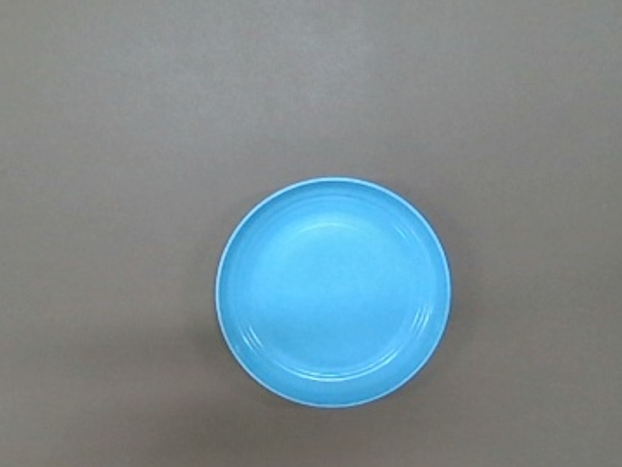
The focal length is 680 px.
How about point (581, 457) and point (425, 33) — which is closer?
point (425, 33)

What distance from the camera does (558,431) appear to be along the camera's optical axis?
2.027 feet

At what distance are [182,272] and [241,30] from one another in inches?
8.27

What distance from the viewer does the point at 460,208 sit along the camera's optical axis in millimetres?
593

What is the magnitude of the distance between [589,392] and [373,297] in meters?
0.22

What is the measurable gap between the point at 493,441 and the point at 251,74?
39.1 cm

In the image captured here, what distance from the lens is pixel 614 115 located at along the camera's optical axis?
0.59 metres

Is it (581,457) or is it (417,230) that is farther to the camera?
(581,457)

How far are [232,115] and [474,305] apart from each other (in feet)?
0.88

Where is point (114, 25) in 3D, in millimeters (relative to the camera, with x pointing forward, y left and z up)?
(563, 164, 173)

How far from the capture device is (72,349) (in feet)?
1.92

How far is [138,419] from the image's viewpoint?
1.956 feet

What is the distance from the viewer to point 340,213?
1.909 ft

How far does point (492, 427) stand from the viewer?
614 millimetres

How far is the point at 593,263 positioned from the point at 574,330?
6.0 cm

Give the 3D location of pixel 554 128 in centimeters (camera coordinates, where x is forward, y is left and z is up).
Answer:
(59.2, -20.4, 8.8)

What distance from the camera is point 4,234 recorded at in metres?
0.57

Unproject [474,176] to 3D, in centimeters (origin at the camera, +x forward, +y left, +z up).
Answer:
(59.2, -13.8, 4.7)

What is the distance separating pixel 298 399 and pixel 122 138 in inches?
10.64

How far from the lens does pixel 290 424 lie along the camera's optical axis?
23.80 inches
